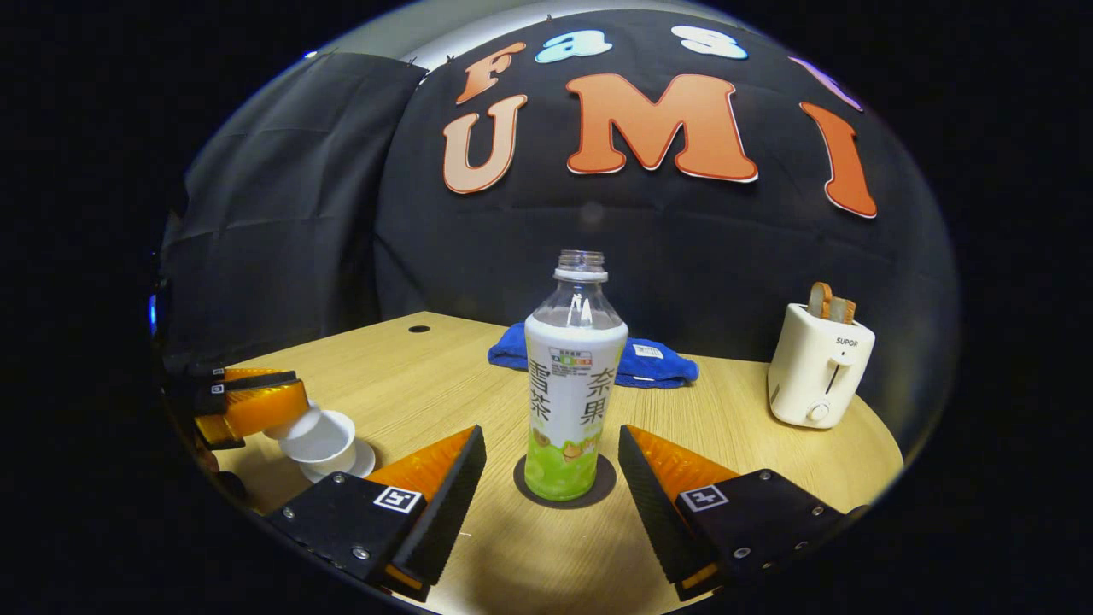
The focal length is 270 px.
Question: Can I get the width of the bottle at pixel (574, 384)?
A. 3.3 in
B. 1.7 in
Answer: B. 1.7 in

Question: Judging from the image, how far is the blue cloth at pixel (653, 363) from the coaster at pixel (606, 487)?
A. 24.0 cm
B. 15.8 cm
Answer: A. 24.0 cm

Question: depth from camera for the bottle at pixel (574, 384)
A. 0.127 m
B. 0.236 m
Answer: A. 0.127 m

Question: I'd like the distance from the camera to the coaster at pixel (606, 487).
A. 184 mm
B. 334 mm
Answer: A. 184 mm

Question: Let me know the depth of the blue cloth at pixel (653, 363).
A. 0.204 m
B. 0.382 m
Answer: B. 0.382 m

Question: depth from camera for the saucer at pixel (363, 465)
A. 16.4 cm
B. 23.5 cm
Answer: A. 16.4 cm

